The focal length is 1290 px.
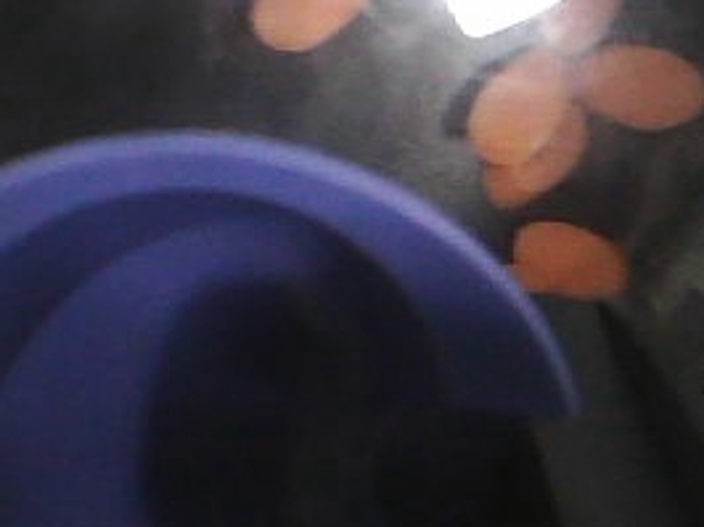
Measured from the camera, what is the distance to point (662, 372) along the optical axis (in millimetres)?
98

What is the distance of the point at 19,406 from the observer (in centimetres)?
10.0

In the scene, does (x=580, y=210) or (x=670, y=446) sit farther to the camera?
(x=580, y=210)

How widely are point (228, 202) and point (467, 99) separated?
191 mm

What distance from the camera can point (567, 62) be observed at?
0.891 feet

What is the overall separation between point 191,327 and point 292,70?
17.7cm

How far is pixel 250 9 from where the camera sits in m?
0.267

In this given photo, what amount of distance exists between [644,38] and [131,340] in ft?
0.620

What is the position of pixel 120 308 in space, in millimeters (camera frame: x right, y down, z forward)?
(-18, 4, 99)

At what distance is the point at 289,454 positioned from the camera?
10.4 centimetres

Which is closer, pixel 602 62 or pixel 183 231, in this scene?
pixel 183 231

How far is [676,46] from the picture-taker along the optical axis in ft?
0.862

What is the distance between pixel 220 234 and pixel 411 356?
0.016 meters

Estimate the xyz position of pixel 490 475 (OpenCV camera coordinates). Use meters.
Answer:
(0.010, 0.015, 0.101)

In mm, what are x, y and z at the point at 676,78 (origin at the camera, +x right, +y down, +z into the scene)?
(63, -37, 264)

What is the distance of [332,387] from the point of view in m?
0.102

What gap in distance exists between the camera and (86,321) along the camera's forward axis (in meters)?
0.099

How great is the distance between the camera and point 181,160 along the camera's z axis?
0.267ft

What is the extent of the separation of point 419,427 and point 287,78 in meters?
0.182
